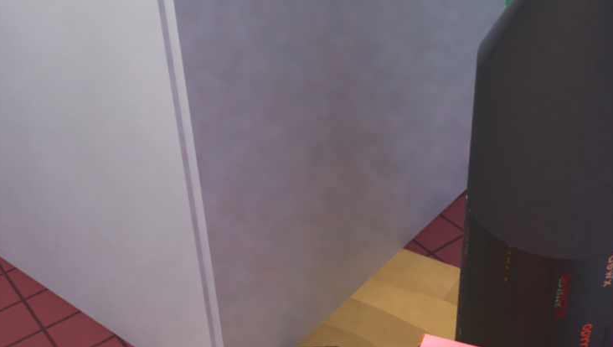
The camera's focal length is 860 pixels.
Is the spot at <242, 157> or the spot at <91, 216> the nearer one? the spot at <242, 157>
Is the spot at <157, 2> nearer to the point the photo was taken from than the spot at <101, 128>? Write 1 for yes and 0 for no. 1
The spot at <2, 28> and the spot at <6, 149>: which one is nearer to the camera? the spot at <2, 28>
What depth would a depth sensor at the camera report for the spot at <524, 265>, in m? 0.392 meters
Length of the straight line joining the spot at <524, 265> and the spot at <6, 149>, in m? 0.331 meters
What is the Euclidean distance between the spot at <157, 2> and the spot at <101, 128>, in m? 0.106 meters
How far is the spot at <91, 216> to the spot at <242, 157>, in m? 0.121 meters
